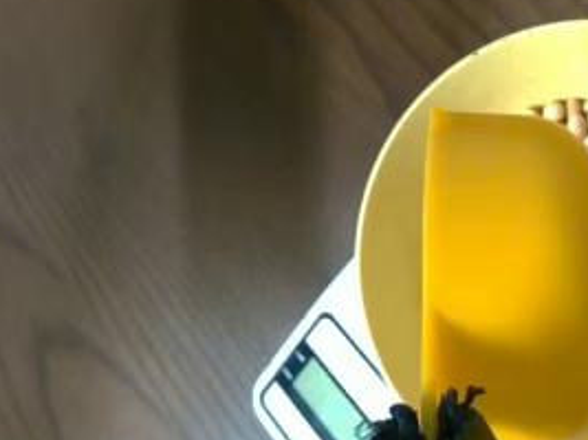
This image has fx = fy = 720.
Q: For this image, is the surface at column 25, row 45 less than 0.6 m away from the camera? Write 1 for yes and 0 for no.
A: 1
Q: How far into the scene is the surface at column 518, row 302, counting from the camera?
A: 11.0 cm
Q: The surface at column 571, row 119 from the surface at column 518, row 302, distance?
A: 10.8 cm
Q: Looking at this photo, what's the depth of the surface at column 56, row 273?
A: 40.0 cm
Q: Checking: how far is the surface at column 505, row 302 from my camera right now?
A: 10.9 cm
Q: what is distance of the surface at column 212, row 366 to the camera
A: 33.6 cm
